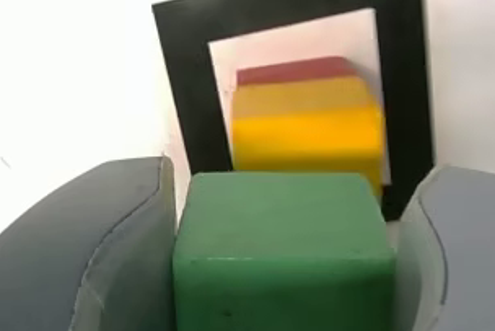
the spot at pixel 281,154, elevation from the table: 8 cm
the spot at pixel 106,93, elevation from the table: 0 cm
